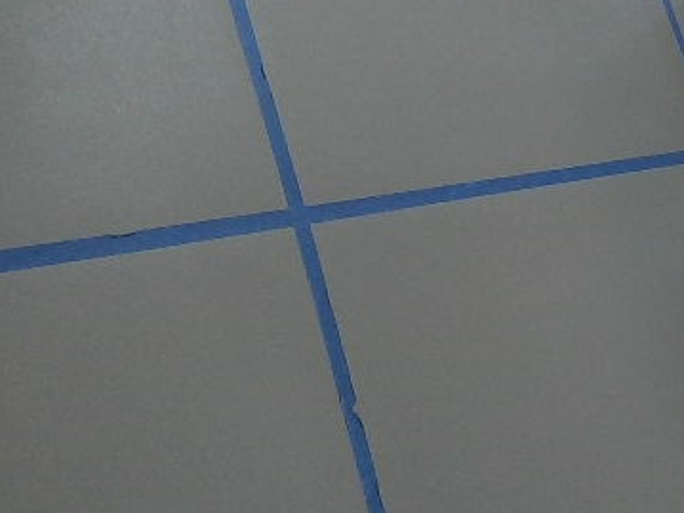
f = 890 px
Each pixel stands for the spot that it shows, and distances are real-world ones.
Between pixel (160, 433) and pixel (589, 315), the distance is 28.7 centimeters.
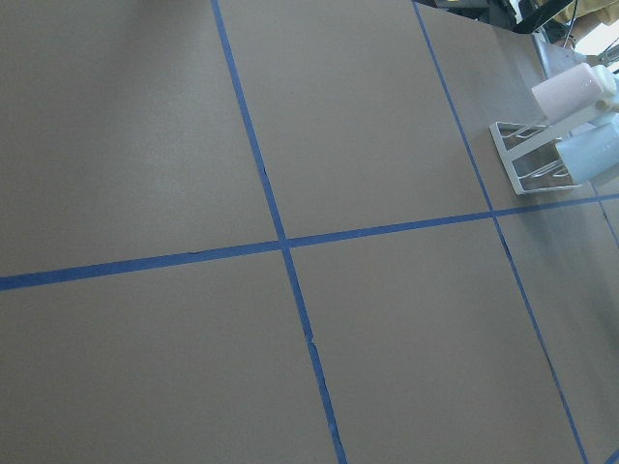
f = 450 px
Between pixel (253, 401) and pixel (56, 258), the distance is 20.1 centimeters.
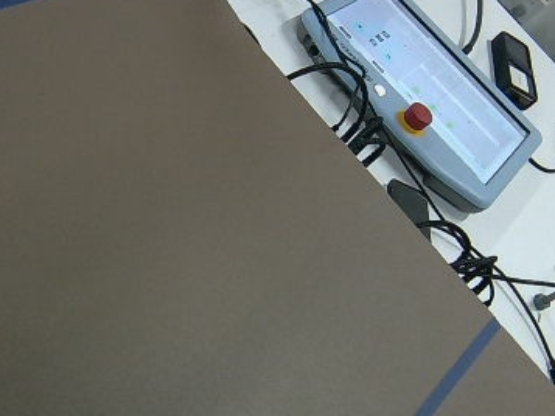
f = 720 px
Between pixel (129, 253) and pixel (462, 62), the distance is 64.6 centimeters.
